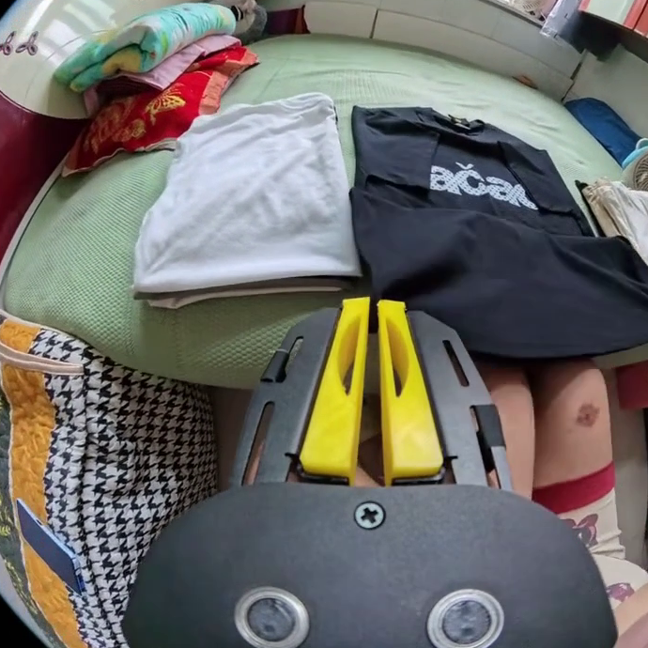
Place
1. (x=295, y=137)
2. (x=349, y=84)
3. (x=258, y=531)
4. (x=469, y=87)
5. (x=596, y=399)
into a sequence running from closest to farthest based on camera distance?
1. (x=258, y=531)
2. (x=596, y=399)
3. (x=295, y=137)
4. (x=349, y=84)
5. (x=469, y=87)

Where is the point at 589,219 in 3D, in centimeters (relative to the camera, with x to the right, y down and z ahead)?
(61.3, -25.1, 37.9)

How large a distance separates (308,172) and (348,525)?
390 mm

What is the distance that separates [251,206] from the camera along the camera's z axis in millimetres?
319

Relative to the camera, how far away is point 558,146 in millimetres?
519

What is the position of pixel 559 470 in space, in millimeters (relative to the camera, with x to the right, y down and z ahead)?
(296, 201, 222)

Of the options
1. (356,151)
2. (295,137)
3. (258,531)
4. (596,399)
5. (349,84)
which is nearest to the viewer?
(258,531)

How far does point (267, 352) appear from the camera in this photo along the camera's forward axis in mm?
331

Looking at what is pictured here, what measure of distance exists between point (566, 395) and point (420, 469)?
339 millimetres

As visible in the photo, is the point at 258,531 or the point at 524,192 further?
the point at 524,192

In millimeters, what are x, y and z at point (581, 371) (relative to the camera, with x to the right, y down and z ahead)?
(337, 69, 236)

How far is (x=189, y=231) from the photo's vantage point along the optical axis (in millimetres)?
295

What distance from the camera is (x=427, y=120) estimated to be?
0.477 meters

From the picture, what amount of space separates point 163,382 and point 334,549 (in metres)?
0.508

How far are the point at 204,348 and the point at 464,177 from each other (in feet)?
1.744

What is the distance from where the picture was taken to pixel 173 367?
33.8 centimetres

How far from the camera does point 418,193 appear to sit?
388mm

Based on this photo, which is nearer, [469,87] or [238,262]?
[238,262]

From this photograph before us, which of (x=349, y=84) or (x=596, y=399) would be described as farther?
(x=349, y=84)

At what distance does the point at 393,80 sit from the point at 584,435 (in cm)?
102.9

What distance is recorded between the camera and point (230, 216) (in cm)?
31.1

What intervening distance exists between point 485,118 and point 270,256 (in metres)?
0.767

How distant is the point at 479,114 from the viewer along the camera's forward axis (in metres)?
0.545
